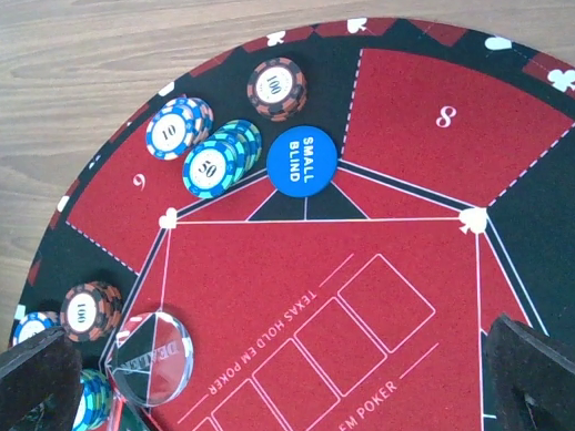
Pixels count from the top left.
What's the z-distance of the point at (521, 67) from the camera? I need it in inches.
9.9 inches

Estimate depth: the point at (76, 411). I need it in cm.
9.6 centimetres

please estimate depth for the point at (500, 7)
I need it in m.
0.263 metres

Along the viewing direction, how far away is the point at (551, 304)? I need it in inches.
8.8 inches

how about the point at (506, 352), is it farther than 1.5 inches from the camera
yes

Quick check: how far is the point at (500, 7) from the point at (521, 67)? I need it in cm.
4.4 centimetres

